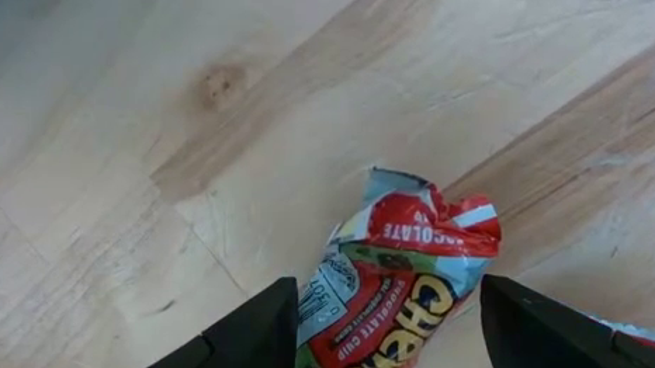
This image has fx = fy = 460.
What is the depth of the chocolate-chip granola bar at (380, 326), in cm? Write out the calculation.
Actual size: about 2.8 cm
Opposite edges: (308, 283), (419, 350)
Size in the image = sqrt((419 - 308)^2 + (350 - 283)^2) = 130 px
Distance from the camera = focal length * actual size / size in the image = 460 * 2.8 / 130 = 9.9 cm
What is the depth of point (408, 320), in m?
0.094
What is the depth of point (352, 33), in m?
0.111
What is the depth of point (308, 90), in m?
0.116
